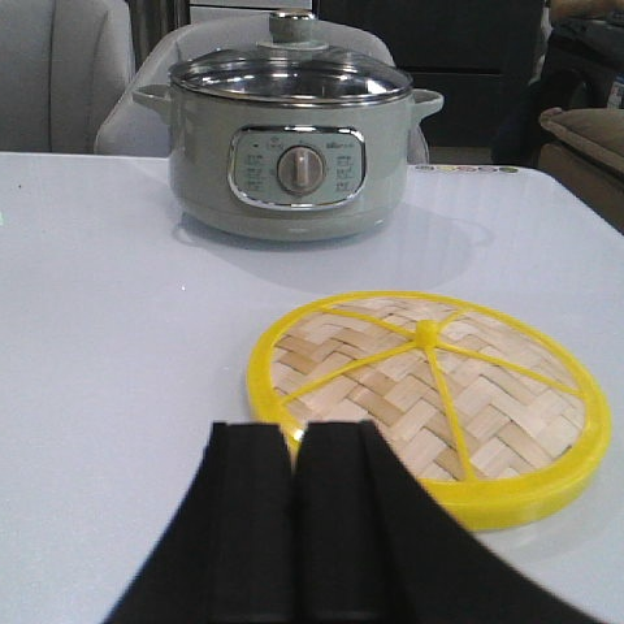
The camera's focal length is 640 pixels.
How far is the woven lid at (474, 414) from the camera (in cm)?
39.1
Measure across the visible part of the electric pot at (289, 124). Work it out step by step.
Actual size ≈ 25.9 cm
Edge pixels: (173, 65), (395, 205)
Size in pixels = √((395 - 173)² + (205 - 65)²) = 262 px
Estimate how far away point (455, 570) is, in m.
0.072
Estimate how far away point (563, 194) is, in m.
0.795
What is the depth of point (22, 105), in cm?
148.5
